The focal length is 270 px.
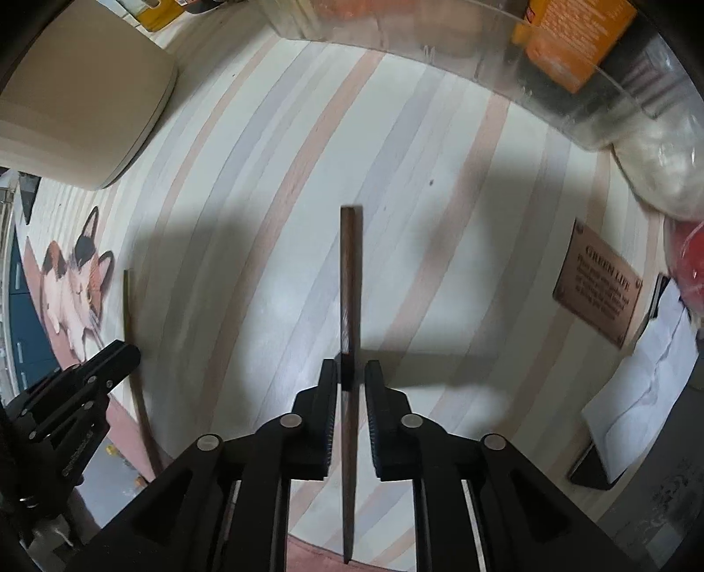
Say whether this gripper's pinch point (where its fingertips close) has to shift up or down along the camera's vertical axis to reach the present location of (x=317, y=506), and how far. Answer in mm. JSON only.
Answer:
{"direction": "down", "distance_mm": 84}

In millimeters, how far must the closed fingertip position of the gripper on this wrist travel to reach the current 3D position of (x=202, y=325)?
83

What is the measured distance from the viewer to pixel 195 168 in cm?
12.6

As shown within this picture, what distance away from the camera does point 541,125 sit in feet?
0.302

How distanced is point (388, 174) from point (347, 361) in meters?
0.083

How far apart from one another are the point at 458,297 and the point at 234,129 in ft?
0.479

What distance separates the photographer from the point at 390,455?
6.7cm

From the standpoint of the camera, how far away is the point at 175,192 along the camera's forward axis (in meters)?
0.129

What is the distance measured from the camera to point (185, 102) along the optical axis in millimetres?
127

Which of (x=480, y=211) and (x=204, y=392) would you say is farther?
(x=204, y=392)

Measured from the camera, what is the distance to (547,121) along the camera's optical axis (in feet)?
0.299

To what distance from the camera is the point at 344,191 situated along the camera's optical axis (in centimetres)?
11.3

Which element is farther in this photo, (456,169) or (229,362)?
(229,362)

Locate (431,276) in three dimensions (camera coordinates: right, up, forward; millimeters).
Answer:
(33, 10, 108)

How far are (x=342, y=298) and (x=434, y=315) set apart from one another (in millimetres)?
39

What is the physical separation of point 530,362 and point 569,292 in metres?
0.038

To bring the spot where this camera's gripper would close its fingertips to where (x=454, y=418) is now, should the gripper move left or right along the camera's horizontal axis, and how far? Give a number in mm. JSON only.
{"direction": "right", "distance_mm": 46}

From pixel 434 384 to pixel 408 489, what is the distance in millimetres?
63

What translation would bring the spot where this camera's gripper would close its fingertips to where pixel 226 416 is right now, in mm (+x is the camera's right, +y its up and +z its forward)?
(-70, -29, 1)

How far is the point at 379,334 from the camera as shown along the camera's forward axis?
11.3 centimetres

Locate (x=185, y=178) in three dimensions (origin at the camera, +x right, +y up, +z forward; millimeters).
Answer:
(-98, 72, 128)

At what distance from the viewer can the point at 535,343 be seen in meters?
0.102

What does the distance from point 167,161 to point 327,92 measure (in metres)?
0.110

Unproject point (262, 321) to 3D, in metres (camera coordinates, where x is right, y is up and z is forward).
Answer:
(-0.041, -0.010, 0.123)
